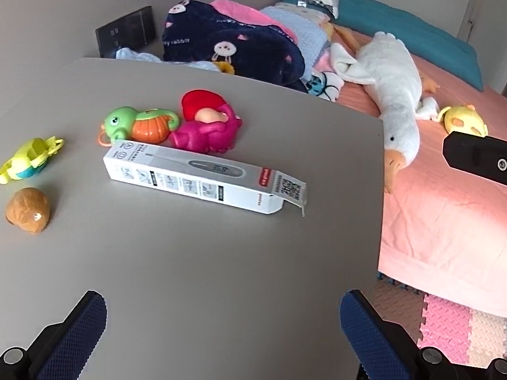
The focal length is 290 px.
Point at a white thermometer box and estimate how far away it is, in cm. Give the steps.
Pixel: (190, 174)
Edges: (200, 199), (210, 155)
Span in pixels = √((210 - 200)² + (199 - 155)²) = 45 px
True span ≈ 3.5 cm
Distance = focal length × true span / span in pixels = 290 × 3.5 / 45 = 22.6 cm
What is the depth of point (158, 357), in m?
0.16
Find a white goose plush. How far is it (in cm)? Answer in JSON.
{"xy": [383, 66], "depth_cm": 77.4}
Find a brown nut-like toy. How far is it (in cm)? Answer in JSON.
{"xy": [29, 210], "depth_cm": 19.2}
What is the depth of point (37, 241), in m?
0.20
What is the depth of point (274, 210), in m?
0.22
